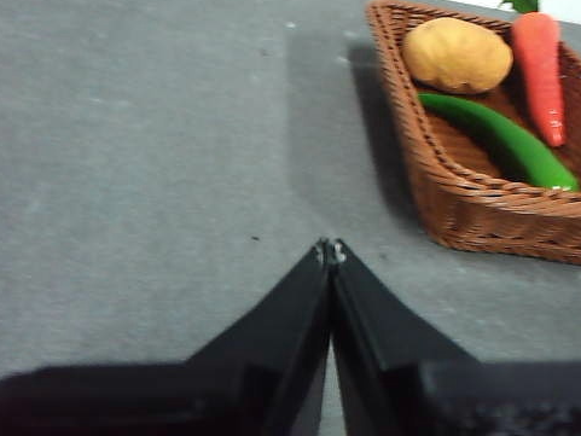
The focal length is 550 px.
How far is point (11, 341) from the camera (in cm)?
22.2
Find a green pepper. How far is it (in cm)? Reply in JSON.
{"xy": [518, 152], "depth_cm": 36.7}
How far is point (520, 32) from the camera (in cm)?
49.7
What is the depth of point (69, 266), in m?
0.259
